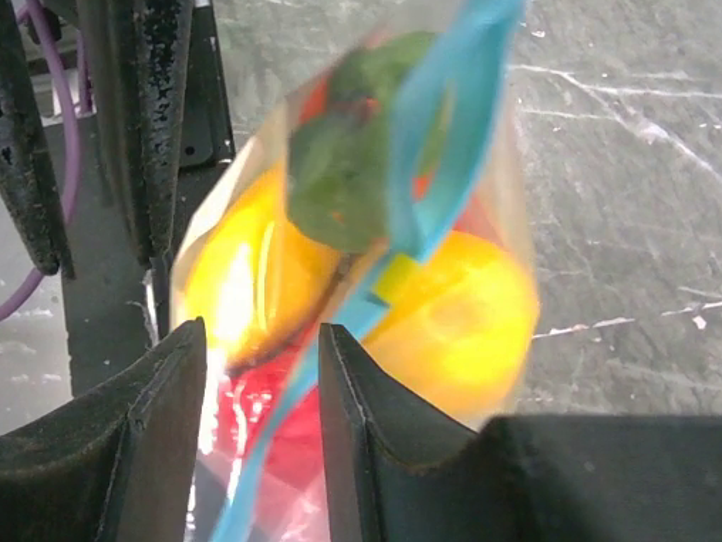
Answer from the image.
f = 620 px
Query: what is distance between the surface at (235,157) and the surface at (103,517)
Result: approx. 0.348 m
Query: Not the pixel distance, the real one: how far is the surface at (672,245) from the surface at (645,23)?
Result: approx. 0.150 m
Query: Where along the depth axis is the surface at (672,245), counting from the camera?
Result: approx. 0.395 m
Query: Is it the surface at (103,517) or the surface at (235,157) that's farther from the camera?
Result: the surface at (235,157)
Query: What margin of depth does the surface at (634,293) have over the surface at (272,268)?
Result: approx. 0.166 m
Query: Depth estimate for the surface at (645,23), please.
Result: approx. 0.425 m
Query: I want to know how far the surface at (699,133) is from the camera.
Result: approx. 0.411 m
